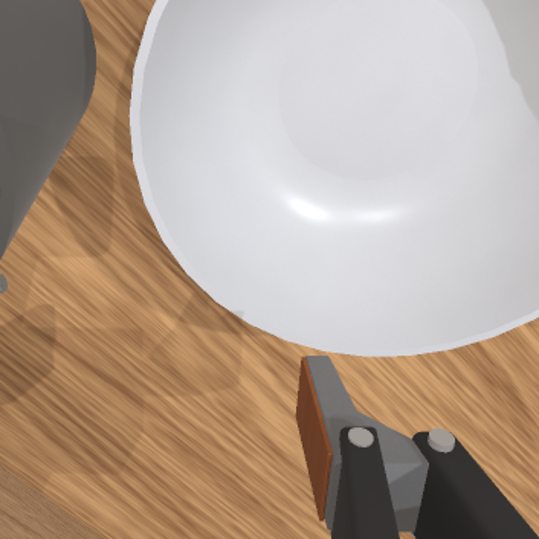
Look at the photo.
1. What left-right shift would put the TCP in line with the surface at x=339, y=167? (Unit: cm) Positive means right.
8.5
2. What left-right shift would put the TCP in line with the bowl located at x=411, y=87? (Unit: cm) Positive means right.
10.7
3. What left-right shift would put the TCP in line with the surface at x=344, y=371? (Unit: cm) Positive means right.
9.9
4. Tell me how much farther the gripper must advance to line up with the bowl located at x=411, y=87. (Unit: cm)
10.5
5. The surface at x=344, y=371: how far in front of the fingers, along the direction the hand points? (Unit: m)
0.115
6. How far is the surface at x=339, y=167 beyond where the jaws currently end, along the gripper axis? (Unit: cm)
10.7
